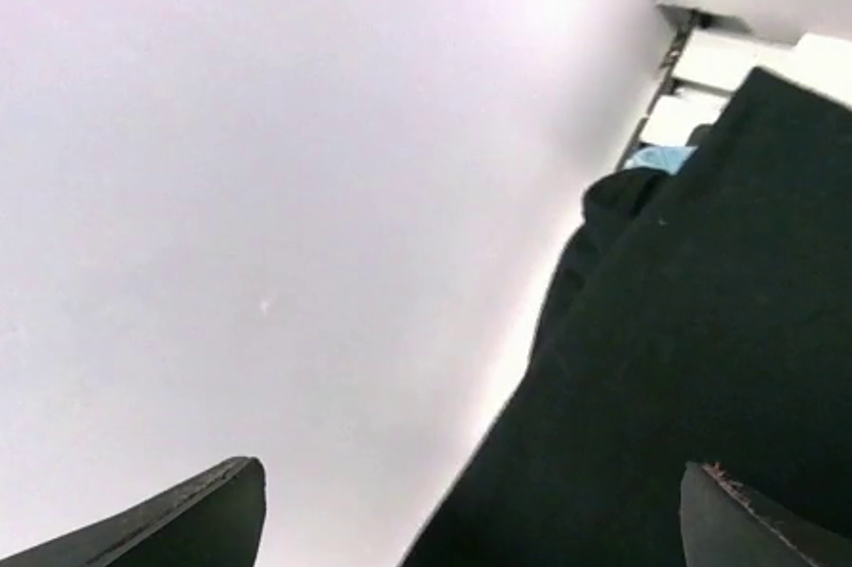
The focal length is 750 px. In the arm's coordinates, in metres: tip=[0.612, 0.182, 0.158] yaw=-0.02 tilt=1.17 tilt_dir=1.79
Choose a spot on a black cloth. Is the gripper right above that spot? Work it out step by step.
Black cloth: at (841, 318)
Going straight down, the gripper lands at: (563, 495)
Offset right in the picture ≈ 0.067 m
Offset up in the picture ≈ 0.042 m
Picture right, in the arm's axes = (cos(yaw), sin(yaw)) = (cos(-0.02), sin(-0.02)) = (1.000, -0.020)
Picture up, in the arm's axes = (-sin(yaw), cos(yaw)) = (0.020, 1.000)
Move = offset right · picture right + offset up · picture up = 0.067 · (1.000, -0.020) + 0.042 · (0.020, 1.000) = (0.068, 0.041) m
Target = tip + move = (0.612, 0.182) + (0.068, 0.041) = (0.680, 0.223) m
Distance to move = √(0.068² + 0.041²) = 0.079 m
Lined up (within 0.02 m)? 0.079 ≥ 0.02, so no
